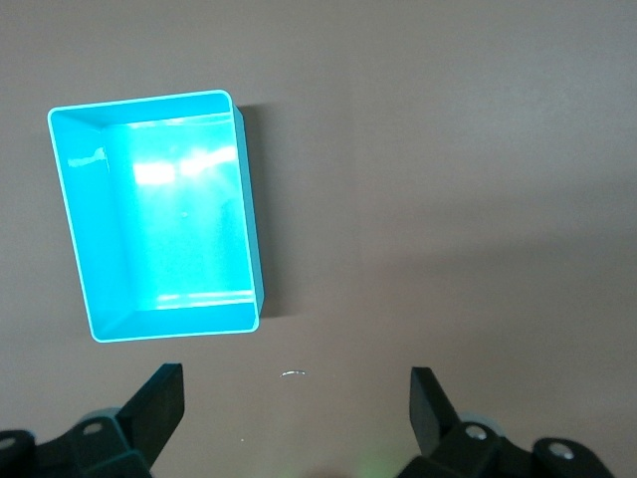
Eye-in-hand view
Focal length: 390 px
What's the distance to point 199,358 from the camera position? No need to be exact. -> 0.65 meters
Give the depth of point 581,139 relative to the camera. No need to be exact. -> 0.57 meters
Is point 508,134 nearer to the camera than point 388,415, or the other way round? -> Point 508,134
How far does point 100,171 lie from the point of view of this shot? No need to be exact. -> 0.58 meters
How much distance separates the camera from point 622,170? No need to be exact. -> 0.57 meters
